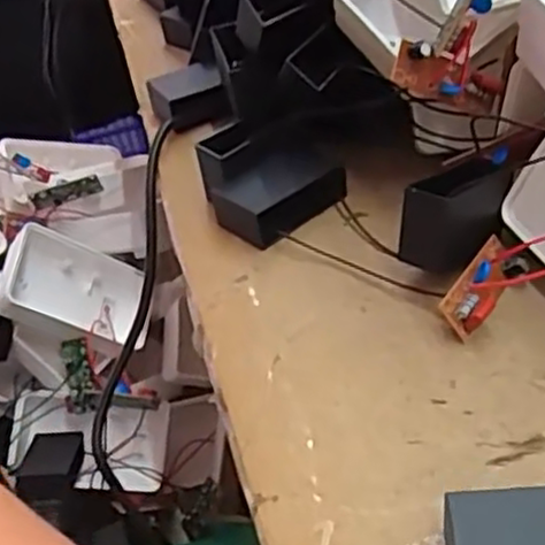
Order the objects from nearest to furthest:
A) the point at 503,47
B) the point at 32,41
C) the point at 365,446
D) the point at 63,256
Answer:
the point at 365,446 < the point at 503,47 < the point at 63,256 < the point at 32,41

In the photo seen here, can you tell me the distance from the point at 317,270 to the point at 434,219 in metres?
0.050

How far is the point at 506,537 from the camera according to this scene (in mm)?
194

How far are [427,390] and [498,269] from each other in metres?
0.056

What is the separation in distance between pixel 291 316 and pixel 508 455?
0.094 metres

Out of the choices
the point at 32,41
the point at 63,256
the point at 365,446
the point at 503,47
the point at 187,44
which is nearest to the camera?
the point at 365,446

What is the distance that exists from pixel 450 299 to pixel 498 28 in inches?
4.52

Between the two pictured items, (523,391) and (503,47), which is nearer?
(523,391)

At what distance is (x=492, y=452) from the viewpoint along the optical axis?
0.237 m

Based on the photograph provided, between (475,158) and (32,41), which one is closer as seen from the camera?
(475,158)

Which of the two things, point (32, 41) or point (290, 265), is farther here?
point (32, 41)

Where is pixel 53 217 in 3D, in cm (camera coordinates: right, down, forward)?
(-14.2, -3.5, 54.9)

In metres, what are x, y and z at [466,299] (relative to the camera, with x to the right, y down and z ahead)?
(0.066, 0.009, 0.272)

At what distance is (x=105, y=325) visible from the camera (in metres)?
0.537

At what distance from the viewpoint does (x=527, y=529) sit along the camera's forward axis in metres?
0.196

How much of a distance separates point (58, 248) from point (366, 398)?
0.319 metres

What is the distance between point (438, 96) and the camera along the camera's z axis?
0.301 meters

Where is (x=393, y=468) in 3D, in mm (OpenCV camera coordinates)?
(36, 58, 235)

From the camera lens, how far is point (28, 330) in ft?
1.671

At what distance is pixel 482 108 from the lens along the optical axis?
12.19 inches

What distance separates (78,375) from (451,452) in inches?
12.33

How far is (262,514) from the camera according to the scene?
23.4cm

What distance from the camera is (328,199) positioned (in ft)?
1.103
